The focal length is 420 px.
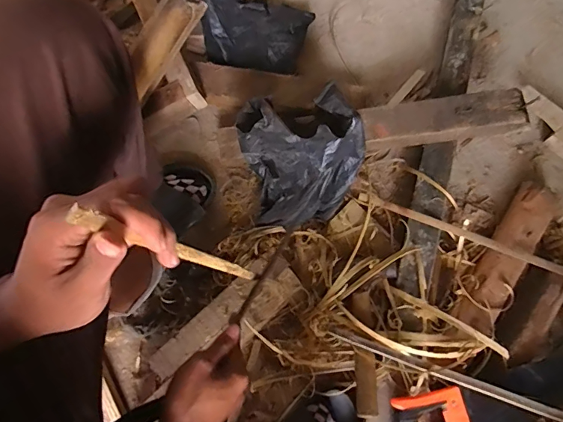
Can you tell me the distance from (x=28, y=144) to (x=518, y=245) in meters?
0.70

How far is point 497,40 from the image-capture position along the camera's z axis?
825 mm

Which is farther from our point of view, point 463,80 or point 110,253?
point 463,80

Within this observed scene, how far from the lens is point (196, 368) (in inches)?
17.88

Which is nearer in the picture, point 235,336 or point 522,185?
point 235,336

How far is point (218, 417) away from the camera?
0.44 m

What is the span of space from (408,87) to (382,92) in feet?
0.16

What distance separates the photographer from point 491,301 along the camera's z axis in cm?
67.8

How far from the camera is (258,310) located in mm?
650

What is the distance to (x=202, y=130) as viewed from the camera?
2.705 feet

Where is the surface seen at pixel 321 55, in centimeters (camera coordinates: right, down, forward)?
(8.1, -31.2, 82.2)

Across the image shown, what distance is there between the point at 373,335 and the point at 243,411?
0.24 metres

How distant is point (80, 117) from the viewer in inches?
13.02

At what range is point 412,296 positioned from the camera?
2.161 ft

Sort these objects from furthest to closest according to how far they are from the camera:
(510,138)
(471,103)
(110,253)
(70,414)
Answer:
(510,138) > (471,103) > (70,414) > (110,253)

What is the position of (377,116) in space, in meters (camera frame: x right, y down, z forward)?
(0.168, -0.166, 0.720)

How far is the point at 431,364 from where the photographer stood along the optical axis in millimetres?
625

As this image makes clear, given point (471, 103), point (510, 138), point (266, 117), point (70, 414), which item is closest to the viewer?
point (70, 414)

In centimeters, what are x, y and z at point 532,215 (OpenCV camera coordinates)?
(42.2, 0.6, 70.3)

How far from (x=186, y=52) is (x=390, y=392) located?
0.71 m

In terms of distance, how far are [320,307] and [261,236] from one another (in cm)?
14.5

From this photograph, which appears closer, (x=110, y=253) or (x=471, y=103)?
(x=110, y=253)

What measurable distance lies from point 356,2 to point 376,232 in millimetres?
495
